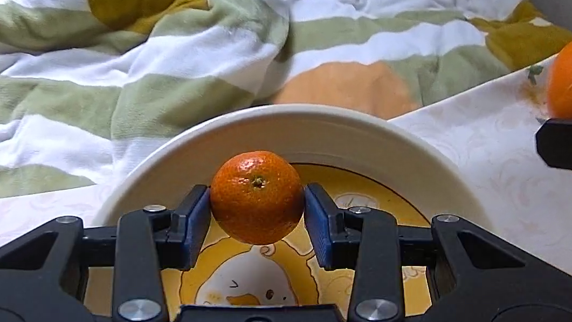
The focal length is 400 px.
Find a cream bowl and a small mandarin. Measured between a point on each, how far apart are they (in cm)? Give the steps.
Cream bowl: pixel (312, 125), depth ≈ 19.2 cm
Small mandarin: pixel (256, 196), depth ≈ 12.9 cm
Offset in the image plane ≈ 3.3 cm
Depth offset = 19.2 - 12.9 = 6.3 cm
Straight-line distance = √(offset in the image plane² + depth offset²) = √(3.3² + 6.3²) = 7.1 cm
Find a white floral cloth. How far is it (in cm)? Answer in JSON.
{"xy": [501, 147], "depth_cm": 23.0}
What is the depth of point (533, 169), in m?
0.221
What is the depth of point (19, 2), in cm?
47.0
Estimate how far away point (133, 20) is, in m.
0.497
